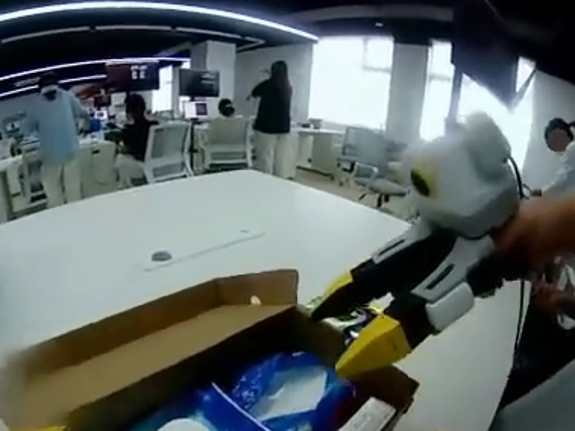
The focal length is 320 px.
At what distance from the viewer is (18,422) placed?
135 mm

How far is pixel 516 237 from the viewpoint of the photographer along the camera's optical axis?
0.604ft

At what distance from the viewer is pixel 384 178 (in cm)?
302.1

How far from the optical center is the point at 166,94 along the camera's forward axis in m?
5.72

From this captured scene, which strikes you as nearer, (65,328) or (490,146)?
(490,146)

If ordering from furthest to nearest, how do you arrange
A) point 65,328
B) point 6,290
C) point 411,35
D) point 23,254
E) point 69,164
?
point 411,35 > point 69,164 > point 23,254 > point 6,290 > point 65,328

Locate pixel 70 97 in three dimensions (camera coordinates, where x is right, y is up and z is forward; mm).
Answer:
(-1688, 1081, 2061)

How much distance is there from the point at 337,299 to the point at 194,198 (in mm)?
786

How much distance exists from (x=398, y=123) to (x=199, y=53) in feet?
12.66

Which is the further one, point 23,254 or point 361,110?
point 361,110

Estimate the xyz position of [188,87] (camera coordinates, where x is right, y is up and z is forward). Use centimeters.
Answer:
(-107.4, 153.9, 339.4)

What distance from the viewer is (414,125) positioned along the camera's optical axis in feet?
14.08

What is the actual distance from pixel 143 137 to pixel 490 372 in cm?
271.8

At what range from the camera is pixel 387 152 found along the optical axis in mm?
4246

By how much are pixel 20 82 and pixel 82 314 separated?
6652 millimetres

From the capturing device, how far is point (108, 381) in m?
0.21

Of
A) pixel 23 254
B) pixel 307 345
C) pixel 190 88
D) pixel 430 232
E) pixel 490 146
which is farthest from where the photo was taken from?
pixel 190 88

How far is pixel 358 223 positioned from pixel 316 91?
15.921 feet

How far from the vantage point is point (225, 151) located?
3355 millimetres

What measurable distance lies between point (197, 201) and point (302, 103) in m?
4.82

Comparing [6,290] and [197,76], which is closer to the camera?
[6,290]

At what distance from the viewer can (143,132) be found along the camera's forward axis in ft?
8.01

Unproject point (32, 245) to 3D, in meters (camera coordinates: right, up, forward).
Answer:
(-0.610, -0.035, 0.594)
